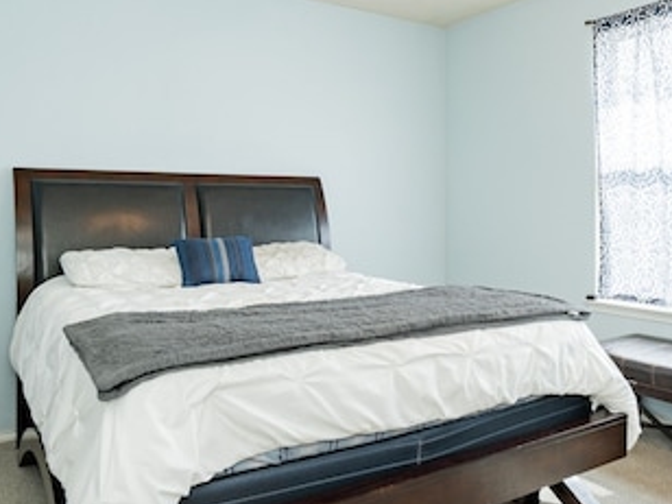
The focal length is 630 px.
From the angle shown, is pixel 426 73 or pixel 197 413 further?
pixel 426 73

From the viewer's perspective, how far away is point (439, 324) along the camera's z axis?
2.02 meters

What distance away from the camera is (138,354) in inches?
66.1

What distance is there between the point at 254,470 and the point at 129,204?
2.43m

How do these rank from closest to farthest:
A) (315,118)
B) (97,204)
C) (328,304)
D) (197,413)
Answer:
(197,413), (328,304), (97,204), (315,118)

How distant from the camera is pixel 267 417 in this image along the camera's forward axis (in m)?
1.65

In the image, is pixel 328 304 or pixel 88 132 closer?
pixel 328 304

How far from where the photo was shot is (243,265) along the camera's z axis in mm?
3532

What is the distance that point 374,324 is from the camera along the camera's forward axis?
197cm

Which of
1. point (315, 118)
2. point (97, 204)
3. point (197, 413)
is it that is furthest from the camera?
point (315, 118)

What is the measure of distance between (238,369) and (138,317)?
0.73 meters

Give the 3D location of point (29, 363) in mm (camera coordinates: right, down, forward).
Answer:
(-1214, 439, 2734)

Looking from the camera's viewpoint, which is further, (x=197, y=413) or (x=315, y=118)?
(x=315, y=118)

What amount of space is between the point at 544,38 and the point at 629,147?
1031 mm

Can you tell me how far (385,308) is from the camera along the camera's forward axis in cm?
225

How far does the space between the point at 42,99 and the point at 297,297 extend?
1.90 m

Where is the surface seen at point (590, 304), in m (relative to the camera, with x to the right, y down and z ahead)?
(1.58, 0.32, 3.76)

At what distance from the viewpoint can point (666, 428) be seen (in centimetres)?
316

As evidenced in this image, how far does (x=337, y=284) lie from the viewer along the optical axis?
3.26m

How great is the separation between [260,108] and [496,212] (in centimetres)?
182

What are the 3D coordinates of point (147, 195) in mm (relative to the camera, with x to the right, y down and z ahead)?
(-1071, -338, 3793)

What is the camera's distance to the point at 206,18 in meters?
4.00

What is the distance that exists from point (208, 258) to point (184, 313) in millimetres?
1148
